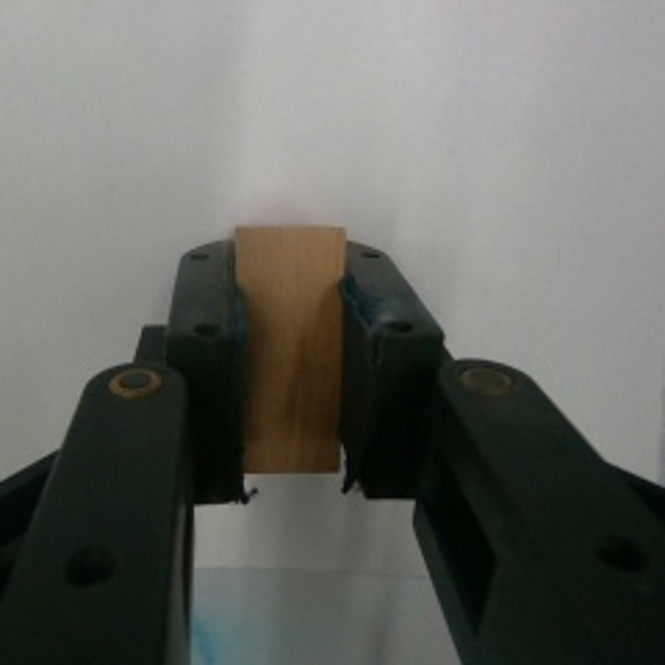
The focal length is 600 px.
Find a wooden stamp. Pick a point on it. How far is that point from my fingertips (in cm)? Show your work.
Where the fingertips would meet: at (276, 306), depth ≈ 10.8 cm
Wooden stamp: at (292, 347), depth ≈ 9.5 cm
Ahead = object depth - fingertip depth = 9.5 - 10.8 = -1.3 cm
Right of the fingertips ≈ 0.2 cm
Down from the fingertips ≈ 0.7 cm
Straight-line distance = sqrt(ahead^2 + right^2 + down^2) = sqrt((-1.3)^2 + 0.2^2 + 0.7^2) = 1.5 cm
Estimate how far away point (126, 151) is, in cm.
10.0
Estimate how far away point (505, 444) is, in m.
0.066
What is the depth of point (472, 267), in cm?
10.4
